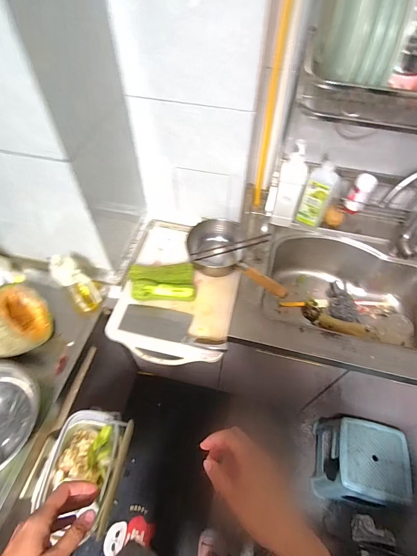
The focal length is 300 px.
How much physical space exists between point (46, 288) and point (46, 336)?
226mm

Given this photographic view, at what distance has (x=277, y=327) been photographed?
855 millimetres

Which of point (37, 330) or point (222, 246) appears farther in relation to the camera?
point (222, 246)

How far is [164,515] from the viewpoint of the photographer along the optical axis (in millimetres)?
1221

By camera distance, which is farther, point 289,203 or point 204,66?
point 289,203

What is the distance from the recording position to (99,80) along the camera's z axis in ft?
2.141

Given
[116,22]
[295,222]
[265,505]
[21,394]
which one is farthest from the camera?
[295,222]

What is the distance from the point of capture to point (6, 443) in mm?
657

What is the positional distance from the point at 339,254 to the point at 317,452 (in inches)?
32.44

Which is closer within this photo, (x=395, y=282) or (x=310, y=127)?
(x=310, y=127)

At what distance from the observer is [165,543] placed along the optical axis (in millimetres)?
1163

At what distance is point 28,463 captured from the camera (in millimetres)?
661

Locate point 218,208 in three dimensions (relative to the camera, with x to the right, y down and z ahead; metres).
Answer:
(0.030, -0.214, 0.936)

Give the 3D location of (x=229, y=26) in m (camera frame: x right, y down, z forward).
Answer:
(0.040, -0.477, 0.585)

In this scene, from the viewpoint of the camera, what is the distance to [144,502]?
4.119 feet

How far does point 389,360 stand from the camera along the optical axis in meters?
0.781

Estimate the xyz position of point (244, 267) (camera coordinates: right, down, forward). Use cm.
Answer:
(10.0, -2.8, 84.5)

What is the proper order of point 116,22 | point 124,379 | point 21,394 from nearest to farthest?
1. point 116,22
2. point 21,394
3. point 124,379

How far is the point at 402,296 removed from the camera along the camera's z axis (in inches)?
41.23

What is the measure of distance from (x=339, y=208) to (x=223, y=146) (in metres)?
0.453

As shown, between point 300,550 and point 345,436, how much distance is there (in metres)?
0.959

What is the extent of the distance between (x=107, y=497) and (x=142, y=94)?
37.43 inches

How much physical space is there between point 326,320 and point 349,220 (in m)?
0.356
